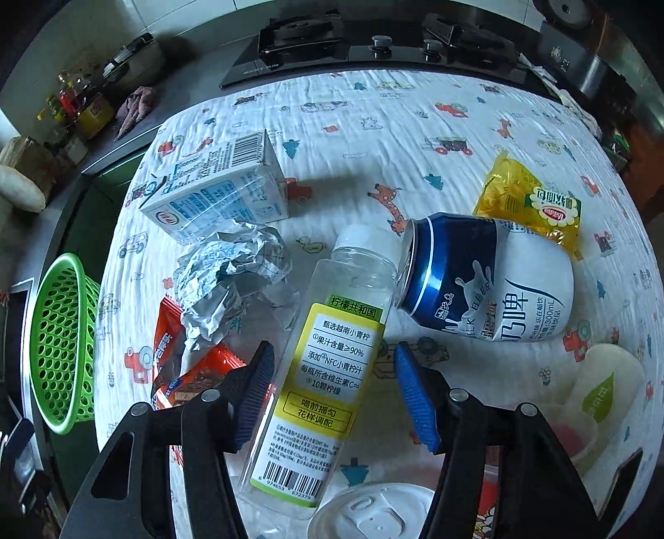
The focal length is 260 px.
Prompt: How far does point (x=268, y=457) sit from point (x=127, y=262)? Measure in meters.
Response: The distance is about 0.242m.

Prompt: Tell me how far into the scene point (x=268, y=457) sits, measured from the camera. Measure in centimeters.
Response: I'd say 9.4cm.

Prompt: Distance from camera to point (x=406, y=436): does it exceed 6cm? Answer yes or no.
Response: yes

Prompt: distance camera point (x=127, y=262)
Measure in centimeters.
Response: I'd say 20.8cm.

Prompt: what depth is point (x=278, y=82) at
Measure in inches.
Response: 11.5in from the camera.

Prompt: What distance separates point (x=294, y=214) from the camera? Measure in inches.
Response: Depth: 7.8in.

